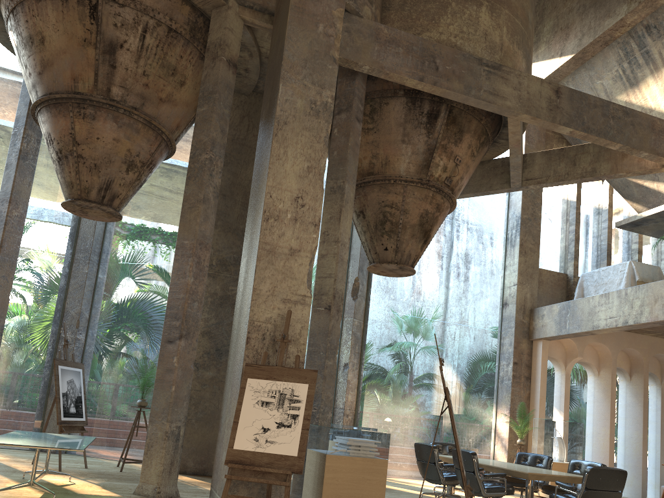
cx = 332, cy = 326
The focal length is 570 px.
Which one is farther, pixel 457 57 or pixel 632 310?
pixel 632 310

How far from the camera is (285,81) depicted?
6095mm

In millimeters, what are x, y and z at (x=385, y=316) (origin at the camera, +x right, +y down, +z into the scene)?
(5005, -931, 53319)

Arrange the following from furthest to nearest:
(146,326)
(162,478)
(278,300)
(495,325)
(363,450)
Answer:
(495,325) > (146,326) > (363,450) > (162,478) > (278,300)

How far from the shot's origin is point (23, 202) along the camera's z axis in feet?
30.3

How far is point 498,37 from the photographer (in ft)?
27.5

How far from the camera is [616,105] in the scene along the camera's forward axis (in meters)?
8.79

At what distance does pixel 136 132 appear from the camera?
7.82 meters

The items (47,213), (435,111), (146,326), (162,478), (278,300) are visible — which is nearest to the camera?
(278,300)

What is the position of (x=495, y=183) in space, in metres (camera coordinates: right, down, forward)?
(3.12, -2.71, 10.86)

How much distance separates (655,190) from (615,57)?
2.98 m

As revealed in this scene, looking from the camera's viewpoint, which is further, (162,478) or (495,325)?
(495,325)

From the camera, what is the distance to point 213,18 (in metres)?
7.61

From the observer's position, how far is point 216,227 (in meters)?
9.25

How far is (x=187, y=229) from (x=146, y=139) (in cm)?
184

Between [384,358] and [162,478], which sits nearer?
[162,478]

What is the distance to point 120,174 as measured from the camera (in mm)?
7924

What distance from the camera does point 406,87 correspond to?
27.9 feet

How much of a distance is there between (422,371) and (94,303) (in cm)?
2907

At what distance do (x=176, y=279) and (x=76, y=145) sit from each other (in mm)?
2460

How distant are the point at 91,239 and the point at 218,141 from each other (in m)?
4.37

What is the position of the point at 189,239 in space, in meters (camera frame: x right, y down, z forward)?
(-1.76, -1.07, 7.05)

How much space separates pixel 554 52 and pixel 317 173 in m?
9.81
